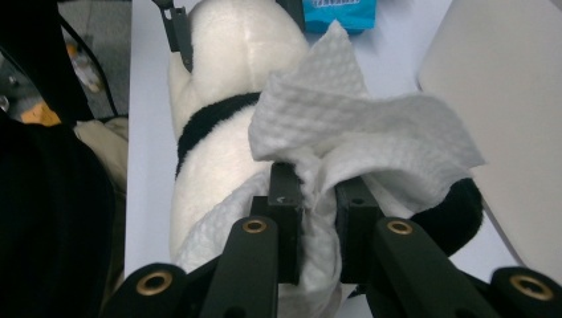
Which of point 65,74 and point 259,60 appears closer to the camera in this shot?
point 259,60

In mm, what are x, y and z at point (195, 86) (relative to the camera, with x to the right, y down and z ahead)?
(-50, -43, 170)

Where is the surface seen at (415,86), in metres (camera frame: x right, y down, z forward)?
(0.151, -0.081, 0.321)

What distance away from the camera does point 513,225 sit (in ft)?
0.738

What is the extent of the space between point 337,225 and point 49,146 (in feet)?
1.271

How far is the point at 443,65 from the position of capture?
26.6cm

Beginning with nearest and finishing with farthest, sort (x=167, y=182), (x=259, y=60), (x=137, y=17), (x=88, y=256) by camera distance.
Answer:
(x=259, y=60)
(x=167, y=182)
(x=88, y=256)
(x=137, y=17)

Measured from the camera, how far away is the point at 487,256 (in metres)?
0.233

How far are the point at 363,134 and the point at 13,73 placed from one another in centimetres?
165.0

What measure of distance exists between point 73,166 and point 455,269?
40.1cm

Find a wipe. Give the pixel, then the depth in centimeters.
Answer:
(370,133), 9.4 centimeters

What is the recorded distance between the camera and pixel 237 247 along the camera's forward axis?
2.52 inches

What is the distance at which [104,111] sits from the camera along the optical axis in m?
1.142

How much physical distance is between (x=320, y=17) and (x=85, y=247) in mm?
362

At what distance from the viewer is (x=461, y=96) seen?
25.2cm

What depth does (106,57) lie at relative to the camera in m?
1.295

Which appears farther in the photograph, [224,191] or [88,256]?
[88,256]

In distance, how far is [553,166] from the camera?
0.609 ft
